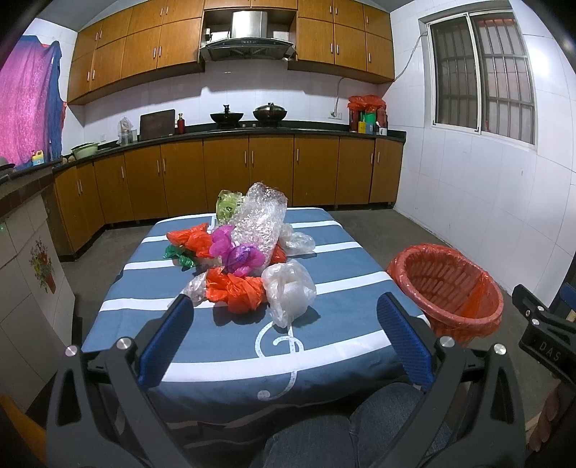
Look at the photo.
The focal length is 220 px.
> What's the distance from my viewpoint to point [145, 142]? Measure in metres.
Maybe 1.445 m.
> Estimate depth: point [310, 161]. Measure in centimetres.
181.6 cm or so.
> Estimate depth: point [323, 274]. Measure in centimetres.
40.1 cm, roughly.
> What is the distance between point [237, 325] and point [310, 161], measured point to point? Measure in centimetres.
My estimate is 173.0 cm.
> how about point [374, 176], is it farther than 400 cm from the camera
no
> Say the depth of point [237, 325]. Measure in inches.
I'd say 11.3 in.
